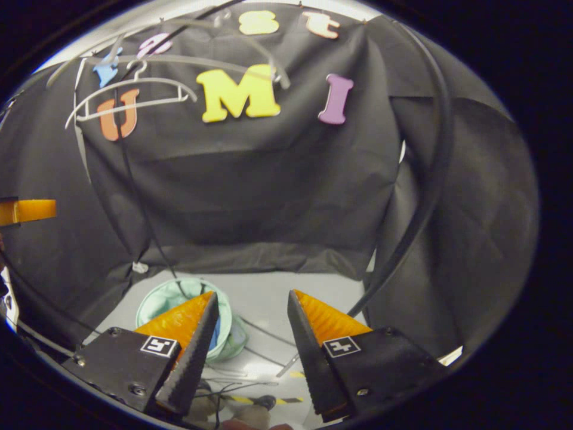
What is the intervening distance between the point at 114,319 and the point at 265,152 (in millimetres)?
1516

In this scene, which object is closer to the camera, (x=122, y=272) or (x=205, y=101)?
(x=205, y=101)

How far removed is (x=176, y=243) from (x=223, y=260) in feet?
1.174

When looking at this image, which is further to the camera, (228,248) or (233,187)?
(228,248)

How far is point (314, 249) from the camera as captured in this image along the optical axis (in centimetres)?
131.6

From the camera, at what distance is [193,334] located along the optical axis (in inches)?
2.80

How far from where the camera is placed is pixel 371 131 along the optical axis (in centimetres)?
75.7

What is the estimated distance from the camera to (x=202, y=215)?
0.994 metres

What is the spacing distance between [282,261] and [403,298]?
2.848 ft

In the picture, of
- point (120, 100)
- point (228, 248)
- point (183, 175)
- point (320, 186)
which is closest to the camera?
point (120, 100)

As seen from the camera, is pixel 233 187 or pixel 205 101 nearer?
pixel 205 101

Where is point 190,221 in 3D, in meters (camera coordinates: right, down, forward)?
(-0.557, 0.040, 1.005)

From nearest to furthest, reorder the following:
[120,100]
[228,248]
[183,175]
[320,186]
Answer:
[120,100]
[183,175]
[320,186]
[228,248]

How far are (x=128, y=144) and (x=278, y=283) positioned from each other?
1.304 meters

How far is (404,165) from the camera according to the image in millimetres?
752

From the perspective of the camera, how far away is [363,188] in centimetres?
92.1

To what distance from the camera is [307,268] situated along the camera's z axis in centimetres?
132.1

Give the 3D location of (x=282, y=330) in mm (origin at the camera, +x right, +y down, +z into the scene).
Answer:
(6, 734, 893)

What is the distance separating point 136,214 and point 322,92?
1223 millimetres

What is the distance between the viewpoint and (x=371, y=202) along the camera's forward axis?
95.1 centimetres

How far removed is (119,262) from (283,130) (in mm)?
1405

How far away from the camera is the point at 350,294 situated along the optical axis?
1144mm

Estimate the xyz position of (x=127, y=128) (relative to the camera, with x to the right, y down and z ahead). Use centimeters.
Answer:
(-66.3, -44.9, 52.5)
